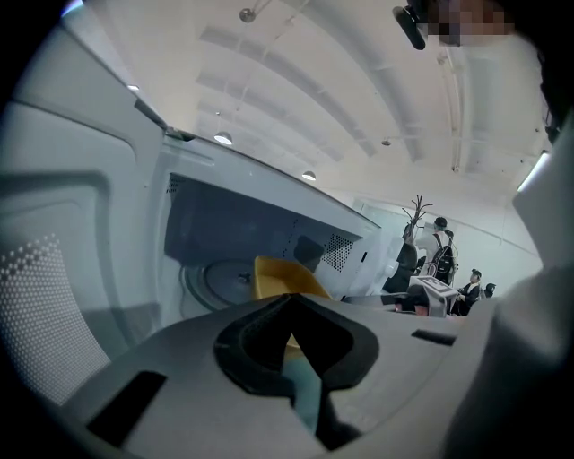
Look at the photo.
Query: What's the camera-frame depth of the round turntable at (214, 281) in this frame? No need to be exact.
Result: It's roughly 24 centimeters from the lens.
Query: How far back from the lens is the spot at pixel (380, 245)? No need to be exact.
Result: It's roughly 24 centimeters from the lens.
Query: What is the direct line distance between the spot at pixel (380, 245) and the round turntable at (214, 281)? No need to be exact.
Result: I get 34 centimeters.
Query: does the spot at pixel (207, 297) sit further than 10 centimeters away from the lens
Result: yes
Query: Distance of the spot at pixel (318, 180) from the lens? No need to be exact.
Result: That's 561 centimeters.
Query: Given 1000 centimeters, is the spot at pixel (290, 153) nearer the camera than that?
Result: yes
